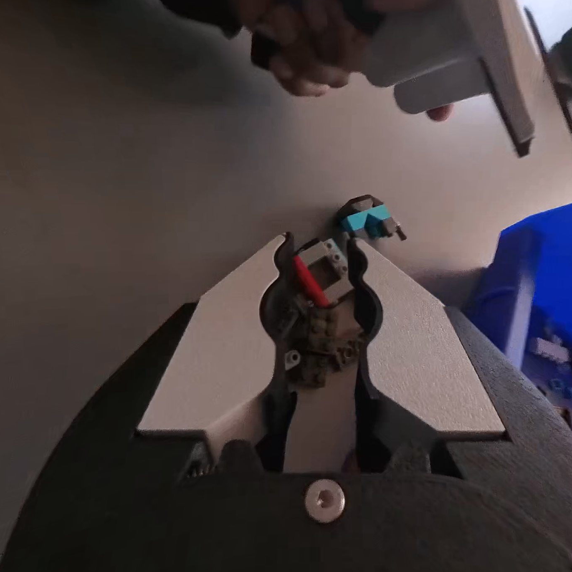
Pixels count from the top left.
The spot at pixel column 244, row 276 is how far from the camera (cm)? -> about 10.8cm
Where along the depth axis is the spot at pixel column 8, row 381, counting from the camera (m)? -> about 0.149m
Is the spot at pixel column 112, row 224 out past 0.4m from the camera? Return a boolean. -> false
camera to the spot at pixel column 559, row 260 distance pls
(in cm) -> about 21.2cm
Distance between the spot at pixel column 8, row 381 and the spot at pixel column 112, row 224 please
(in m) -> about 0.077m
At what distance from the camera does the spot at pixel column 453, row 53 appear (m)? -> about 0.119m
